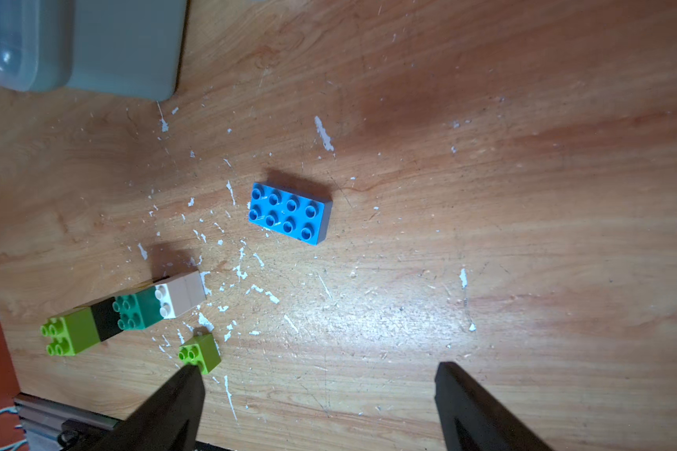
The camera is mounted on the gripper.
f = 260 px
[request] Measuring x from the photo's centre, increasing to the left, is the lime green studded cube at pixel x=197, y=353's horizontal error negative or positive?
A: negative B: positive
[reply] B
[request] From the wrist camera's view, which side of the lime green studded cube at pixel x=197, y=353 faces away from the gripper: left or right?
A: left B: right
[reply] A
